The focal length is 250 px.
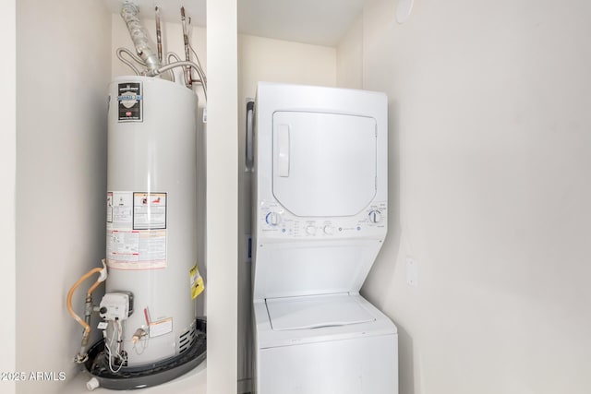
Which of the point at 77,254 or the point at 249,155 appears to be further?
the point at 249,155

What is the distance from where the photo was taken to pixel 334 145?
1.29m

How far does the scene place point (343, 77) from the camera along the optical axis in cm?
209

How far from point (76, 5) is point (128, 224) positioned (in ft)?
3.63

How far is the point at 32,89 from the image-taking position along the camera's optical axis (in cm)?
92

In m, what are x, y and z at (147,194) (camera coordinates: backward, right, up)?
(-1.15, -0.69, 0.01)

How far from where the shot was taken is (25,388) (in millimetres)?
863

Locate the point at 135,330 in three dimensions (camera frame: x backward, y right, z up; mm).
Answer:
(-1126, -729, -610)

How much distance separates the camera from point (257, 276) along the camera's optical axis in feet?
4.60

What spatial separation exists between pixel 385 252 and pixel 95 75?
1.96 metres

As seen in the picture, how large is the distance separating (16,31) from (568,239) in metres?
1.87

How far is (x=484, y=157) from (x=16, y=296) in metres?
1.74

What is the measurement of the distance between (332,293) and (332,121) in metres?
1.05

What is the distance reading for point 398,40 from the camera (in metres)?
1.40

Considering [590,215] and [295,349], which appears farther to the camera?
[295,349]

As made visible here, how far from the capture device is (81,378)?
113 centimetres

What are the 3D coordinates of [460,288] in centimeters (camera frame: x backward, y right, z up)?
(-104, 69, -38)

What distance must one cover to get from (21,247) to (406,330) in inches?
66.7

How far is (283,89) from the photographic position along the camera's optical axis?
122cm

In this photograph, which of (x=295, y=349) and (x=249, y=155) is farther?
(x=249, y=155)

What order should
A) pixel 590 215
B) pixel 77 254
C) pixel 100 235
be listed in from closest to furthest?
pixel 590 215 → pixel 77 254 → pixel 100 235

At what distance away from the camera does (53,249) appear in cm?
100

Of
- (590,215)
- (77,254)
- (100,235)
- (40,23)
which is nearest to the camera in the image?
(590,215)
